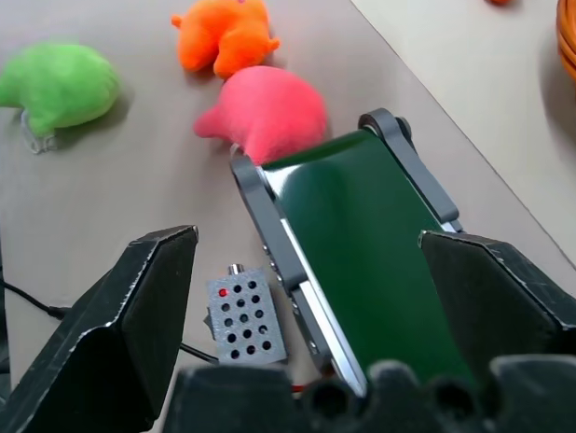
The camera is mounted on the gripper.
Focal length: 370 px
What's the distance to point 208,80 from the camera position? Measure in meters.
Point 208,80 lies at roughly 0.359 meters from the camera.
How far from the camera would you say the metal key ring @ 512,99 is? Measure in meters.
I don't see any metal key ring in this image.
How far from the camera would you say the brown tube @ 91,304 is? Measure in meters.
This photo doesn't show any brown tube.
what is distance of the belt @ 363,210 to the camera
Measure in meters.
The z-distance from the camera to the belt @ 363,210 is 0.219 meters.
